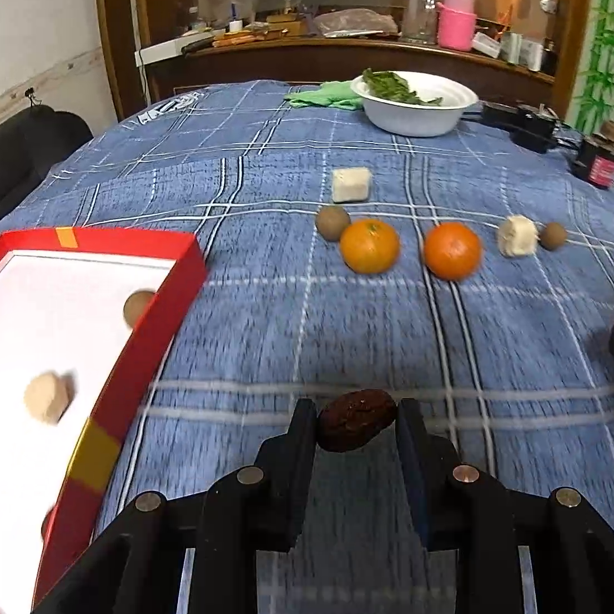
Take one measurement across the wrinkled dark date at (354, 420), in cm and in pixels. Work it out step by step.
True span ≈ 1.9 cm
Edge pixels: (339, 397), (368, 441)
Apparent span = sqrt((368 - 339)^2 + (441 - 397)^2) = 53 px
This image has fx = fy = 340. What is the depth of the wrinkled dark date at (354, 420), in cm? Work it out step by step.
Distance from the camera = focal length * true span / apparent span = 340 * 1.9 / 53 = 12.2 cm
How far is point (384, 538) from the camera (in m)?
0.11
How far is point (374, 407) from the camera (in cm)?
11.7
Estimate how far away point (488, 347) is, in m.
0.17
